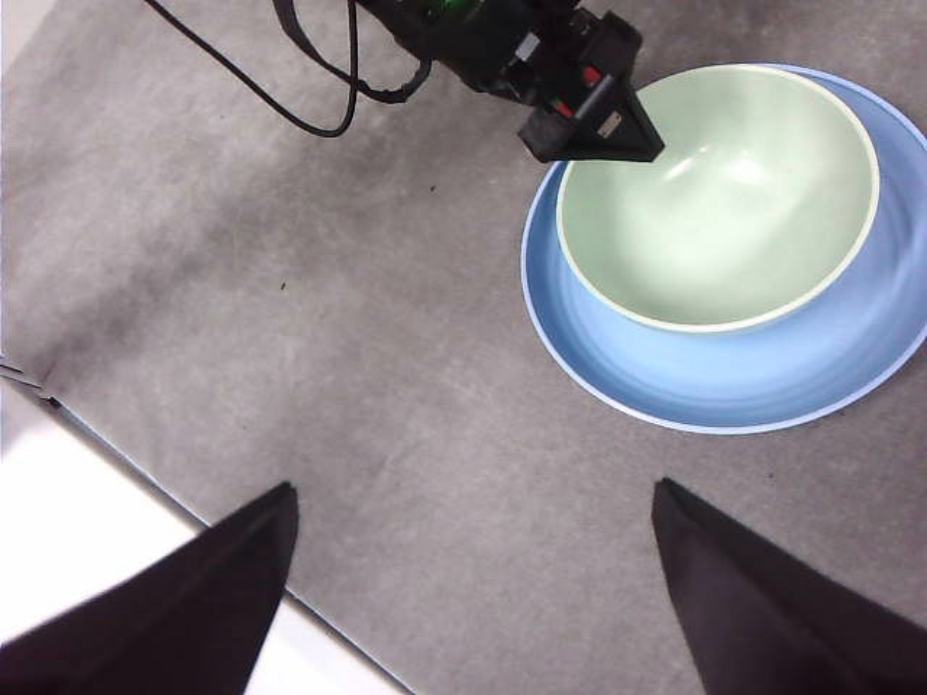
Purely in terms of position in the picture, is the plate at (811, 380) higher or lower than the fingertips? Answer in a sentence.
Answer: The plate at (811, 380) is higher in the picture.
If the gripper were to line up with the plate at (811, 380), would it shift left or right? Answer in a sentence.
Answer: Relative to my fingers, the plate is on my right.
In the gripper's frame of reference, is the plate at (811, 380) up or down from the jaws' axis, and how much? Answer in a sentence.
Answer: The up/down move of the end effector in its own frame that lines it up with the plate at (811, 380) is 2.1 inches down.
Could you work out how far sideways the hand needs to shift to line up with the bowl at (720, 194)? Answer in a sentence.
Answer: For the fingers to line up with the bowl, the hand should shift 5.3 inches to the right.
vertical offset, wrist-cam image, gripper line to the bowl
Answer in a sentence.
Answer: In the wrist camera image, the vertical offset of the bowl from the gripper's pointing line is 0.8 inches up.
